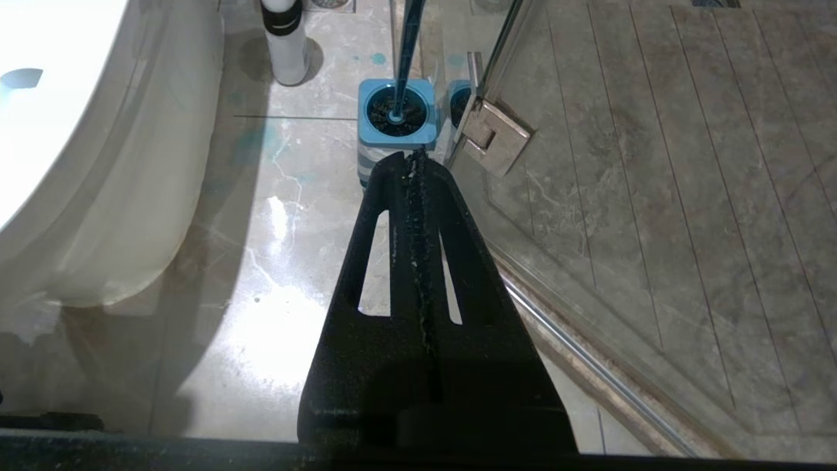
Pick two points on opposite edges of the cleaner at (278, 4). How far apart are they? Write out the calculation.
Real span ≈ 5.8 cm
Edge pixels: (261, 7), (302, 1)
Apparent span = sqrt((302 - 261)^2 + (7 - 1)^2) = 41 px
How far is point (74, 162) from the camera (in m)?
0.364
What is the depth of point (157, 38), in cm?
46.4
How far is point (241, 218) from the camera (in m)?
0.736
